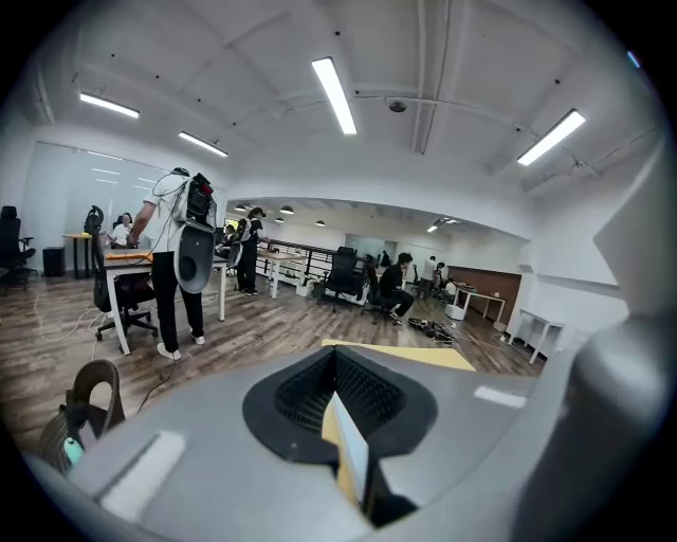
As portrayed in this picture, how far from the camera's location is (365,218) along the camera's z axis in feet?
16.40

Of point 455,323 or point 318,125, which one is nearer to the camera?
point 318,125

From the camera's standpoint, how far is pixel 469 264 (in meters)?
4.47

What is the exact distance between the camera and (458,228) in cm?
451.9

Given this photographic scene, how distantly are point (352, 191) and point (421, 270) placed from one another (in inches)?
138.67

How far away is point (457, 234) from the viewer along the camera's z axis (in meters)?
4.56

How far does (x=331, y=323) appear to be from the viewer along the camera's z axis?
2.31 metres

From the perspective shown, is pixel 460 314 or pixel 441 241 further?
pixel 441 241

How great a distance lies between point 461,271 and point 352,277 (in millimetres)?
4504

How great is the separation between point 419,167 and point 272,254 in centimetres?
343.7

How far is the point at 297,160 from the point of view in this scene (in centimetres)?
343.8

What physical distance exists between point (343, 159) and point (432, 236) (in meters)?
3.67

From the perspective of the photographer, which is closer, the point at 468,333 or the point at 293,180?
the point at 468,333

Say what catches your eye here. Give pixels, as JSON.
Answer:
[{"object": "backpack", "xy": [179, 254]}]

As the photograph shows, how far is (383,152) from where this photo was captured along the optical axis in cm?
286.1

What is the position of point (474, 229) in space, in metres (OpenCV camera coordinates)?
(4.761, -1.317, 4.338)

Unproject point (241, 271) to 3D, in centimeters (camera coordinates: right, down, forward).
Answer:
(-182.5, 7.4, 287.9)

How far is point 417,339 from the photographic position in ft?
7.12
